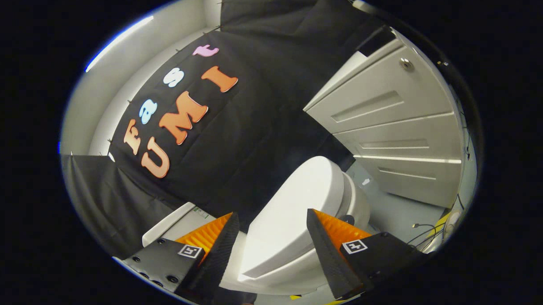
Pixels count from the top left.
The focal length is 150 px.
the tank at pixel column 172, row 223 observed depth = 14.5 in
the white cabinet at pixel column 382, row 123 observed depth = 10.3 in
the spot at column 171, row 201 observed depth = 39.9 in
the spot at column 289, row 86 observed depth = 39.1 in
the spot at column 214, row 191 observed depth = 41.6 in
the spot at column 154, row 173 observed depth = 38.1 in
